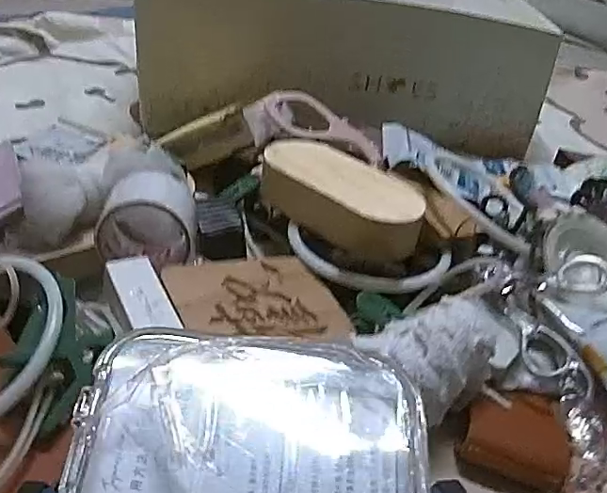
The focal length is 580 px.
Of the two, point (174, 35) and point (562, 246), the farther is point (174, 35).
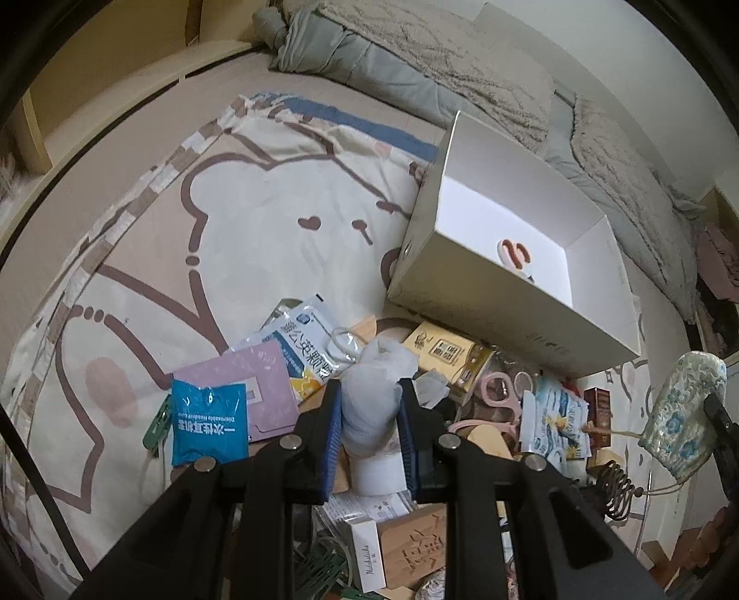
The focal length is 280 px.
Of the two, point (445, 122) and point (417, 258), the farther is point (445, 122).
